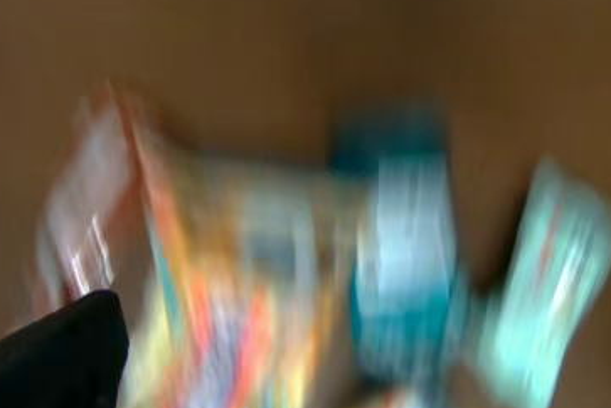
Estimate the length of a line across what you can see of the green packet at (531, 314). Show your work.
Physical size ~ 17.1 cm
Edge pixels: (495, 398), (587, 186)
Size in pixels = sqrt((587 - 495)**2 + (398 - 186)**2) = 231 px
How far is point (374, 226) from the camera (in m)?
0.361
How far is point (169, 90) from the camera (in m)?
0.387
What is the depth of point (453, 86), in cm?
43.1
